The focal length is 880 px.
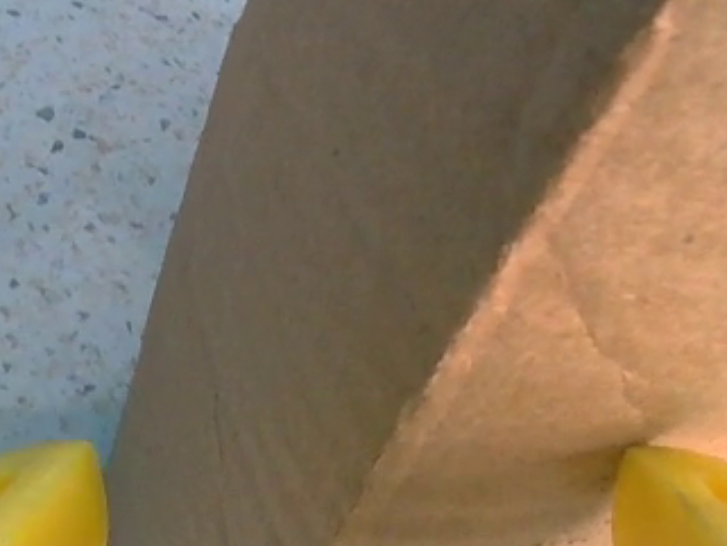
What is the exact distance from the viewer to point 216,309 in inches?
4.41

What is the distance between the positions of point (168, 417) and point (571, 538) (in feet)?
0.193

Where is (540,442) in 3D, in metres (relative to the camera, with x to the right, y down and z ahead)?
(0.017, 0.016, 0.088)

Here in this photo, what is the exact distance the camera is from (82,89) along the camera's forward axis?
21.1cm

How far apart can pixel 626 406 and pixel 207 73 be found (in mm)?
174

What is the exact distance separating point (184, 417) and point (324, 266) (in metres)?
0.047

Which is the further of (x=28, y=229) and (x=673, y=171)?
(x=28, y=229)

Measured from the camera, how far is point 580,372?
3.16 inches

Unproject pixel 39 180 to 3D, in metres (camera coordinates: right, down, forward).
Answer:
(-0.073, -0.021, 0.196)

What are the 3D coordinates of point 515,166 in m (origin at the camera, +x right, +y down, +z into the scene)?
(0.011, -0.008, 0.065)

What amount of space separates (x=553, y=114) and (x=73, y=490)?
0.059 meters

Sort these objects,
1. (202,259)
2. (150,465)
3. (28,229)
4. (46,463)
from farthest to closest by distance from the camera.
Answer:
(28,229)
(150,465)
(202,259)
(46,463)

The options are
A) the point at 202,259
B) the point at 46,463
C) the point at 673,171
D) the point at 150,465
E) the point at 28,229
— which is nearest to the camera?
the point at 673,171

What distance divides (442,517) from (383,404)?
20 mm

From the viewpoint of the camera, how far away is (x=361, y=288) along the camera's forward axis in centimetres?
8.3

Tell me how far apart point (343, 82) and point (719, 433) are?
0.182ft

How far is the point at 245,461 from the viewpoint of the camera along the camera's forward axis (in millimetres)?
107

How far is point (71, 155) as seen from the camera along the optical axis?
0.202 meters

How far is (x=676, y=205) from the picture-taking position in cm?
6.7

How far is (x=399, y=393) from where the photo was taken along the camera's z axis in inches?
3.11

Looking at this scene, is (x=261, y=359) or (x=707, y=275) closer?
(x=707, y=275)

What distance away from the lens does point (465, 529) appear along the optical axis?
0.098 m
